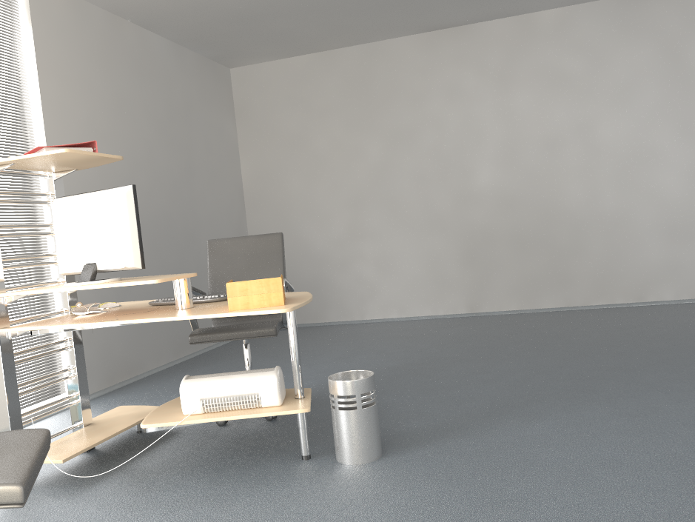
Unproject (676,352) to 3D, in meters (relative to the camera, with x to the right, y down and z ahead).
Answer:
(2.16, 0.60, 4.30)

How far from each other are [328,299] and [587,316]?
9.00 feet

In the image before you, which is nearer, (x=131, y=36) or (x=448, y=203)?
(x=131, y=36)

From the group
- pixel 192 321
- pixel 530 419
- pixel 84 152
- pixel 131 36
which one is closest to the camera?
pixel 84 152

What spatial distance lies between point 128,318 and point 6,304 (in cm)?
65

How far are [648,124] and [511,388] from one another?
3753mm

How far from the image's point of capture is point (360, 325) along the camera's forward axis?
7043mm

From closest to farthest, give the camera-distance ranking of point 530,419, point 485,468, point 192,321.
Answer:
point 485,468, point 530,419, point 192,321

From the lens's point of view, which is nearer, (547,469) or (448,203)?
(547,469)

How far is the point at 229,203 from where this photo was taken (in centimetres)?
717

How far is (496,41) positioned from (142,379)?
15.3 feet

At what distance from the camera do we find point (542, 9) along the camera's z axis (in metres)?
6.47

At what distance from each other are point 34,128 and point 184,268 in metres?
1.97

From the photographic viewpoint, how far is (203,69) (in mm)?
6864

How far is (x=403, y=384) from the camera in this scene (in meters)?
4.19

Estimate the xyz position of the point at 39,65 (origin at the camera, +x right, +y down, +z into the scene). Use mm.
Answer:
(-2127, -1350, 4553)

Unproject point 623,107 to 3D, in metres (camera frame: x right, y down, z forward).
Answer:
(2.68, -1.49, 6.35)

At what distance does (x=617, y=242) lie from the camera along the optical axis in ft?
21.2

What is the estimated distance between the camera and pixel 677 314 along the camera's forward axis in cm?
571

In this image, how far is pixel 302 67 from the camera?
7227mm

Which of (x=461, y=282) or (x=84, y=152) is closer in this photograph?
(x=84, y=152)

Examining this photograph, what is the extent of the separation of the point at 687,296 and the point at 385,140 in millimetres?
3380

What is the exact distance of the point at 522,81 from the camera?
259 inches
